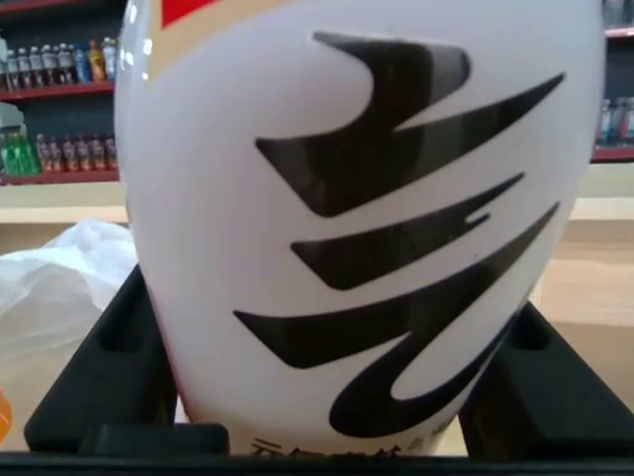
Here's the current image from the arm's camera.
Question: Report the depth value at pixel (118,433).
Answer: about 6.0 centimetres

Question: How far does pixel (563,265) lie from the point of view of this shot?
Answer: about 47.5 centimetres

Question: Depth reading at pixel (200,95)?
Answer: about 4.9 centimetres

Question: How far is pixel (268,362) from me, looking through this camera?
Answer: about 6.6 centimetres

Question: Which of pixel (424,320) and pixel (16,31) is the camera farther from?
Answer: pixel (16,31)

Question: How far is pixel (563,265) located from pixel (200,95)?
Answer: about 50.5 centimetres

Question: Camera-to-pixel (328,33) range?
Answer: about 4.5 centimetres

